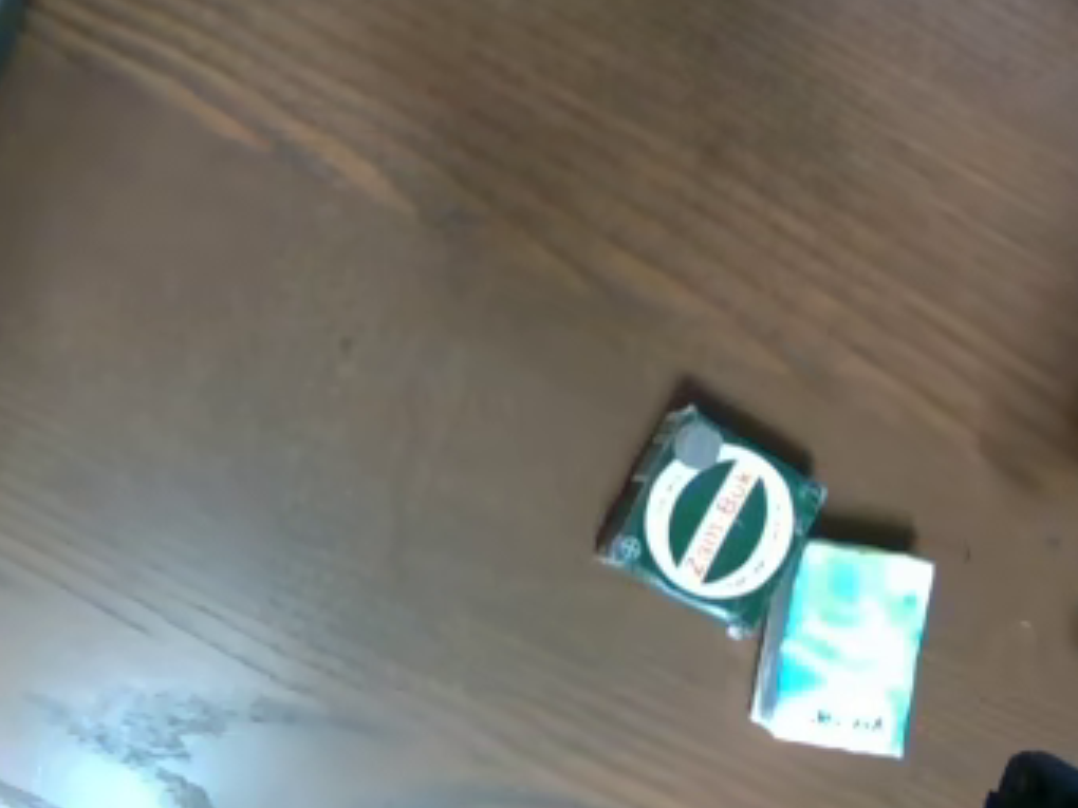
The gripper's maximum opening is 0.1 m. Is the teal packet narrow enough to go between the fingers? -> yep
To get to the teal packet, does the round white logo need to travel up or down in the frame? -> down
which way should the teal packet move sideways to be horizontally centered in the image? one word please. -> left
